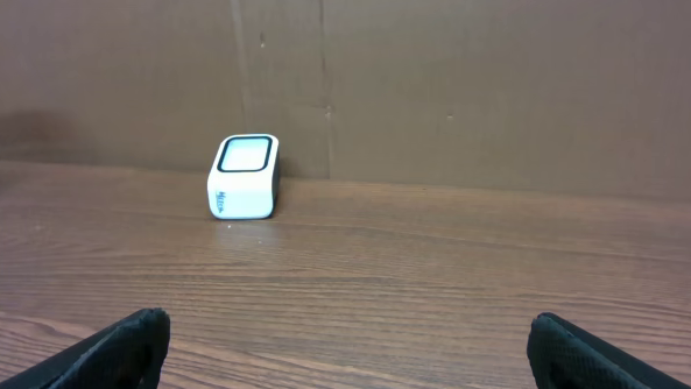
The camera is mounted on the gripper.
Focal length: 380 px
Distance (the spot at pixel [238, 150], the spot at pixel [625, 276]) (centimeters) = 51
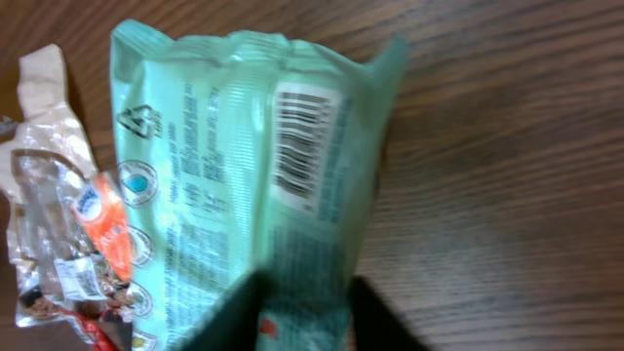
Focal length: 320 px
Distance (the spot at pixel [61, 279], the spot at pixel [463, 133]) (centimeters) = 33
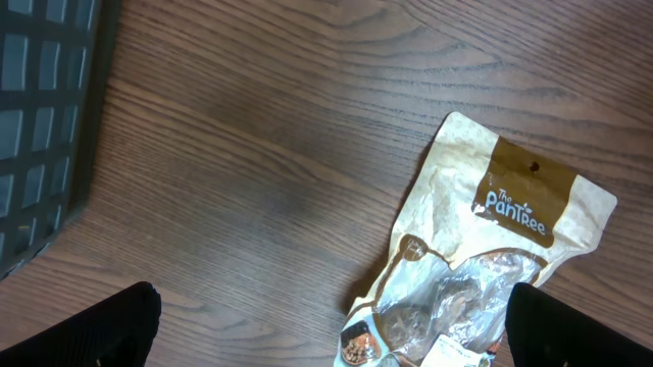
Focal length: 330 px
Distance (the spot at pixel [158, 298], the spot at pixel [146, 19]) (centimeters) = 23
